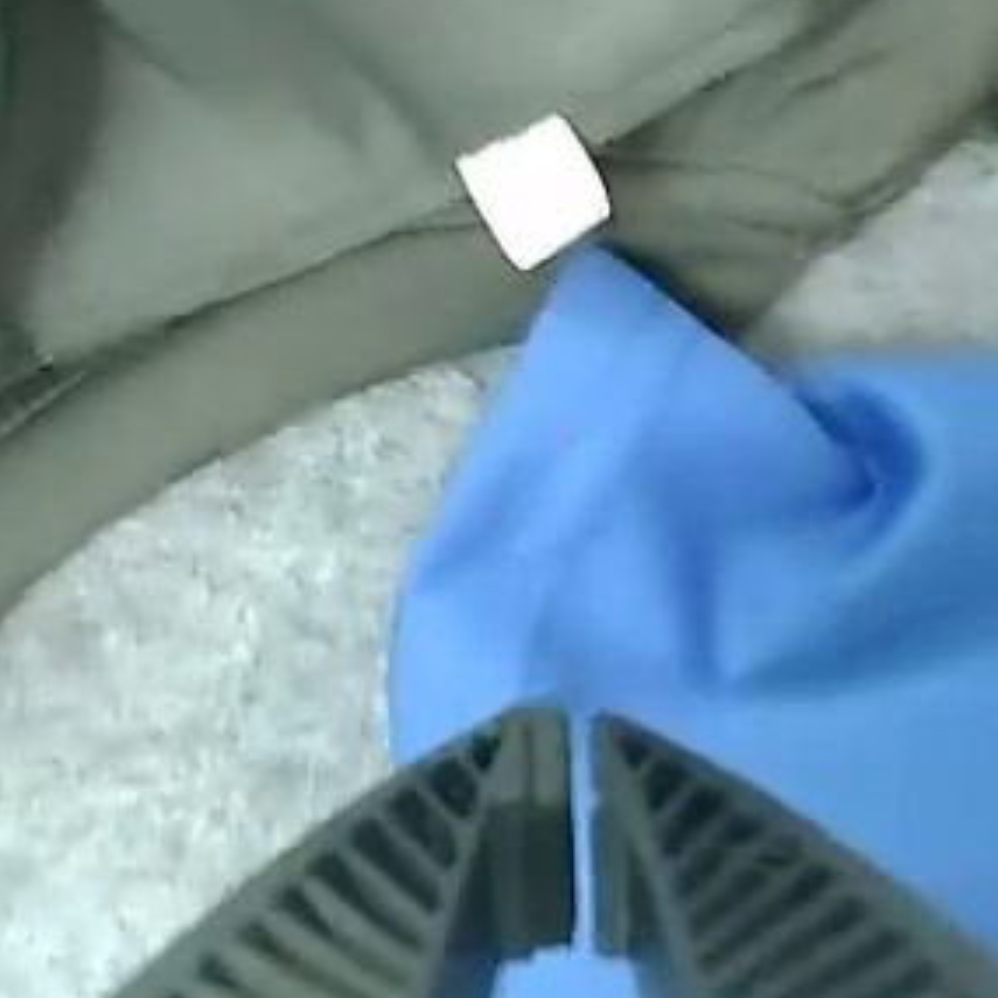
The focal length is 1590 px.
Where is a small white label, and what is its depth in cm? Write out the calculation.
Position in the image: (534, 194)
Edges: (480, 220), (593, 164)
Span in pixels = √((593 - 480)² + (220 - 164)²) = 126 px
True span ≈ 1.3 cm
Depth = focal length · true span / span in pixels = 1590 · 1.3 / 126 = 16.4 cm
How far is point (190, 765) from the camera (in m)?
0.193
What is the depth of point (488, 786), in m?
0.115
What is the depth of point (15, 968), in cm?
19.3
